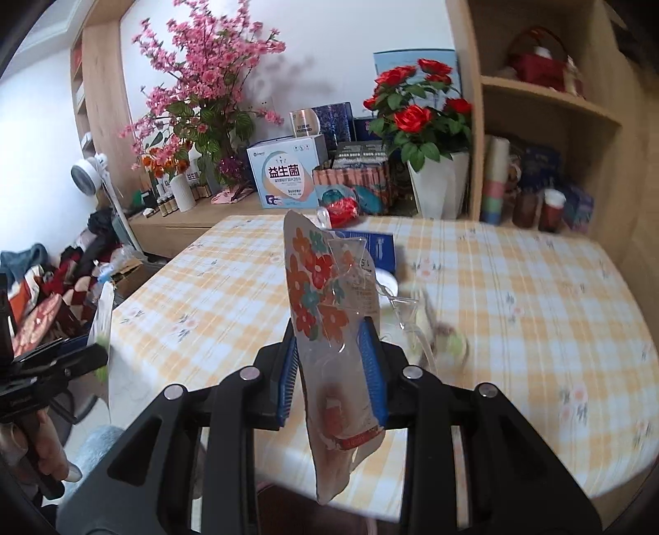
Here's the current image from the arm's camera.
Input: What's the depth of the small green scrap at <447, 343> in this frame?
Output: 28.3 cm
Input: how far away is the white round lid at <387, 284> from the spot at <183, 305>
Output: 40.2 cm
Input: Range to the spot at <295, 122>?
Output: 77.2 cm
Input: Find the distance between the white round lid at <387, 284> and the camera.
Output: 34.9 cm
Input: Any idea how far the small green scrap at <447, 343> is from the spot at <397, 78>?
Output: 49.9 cm
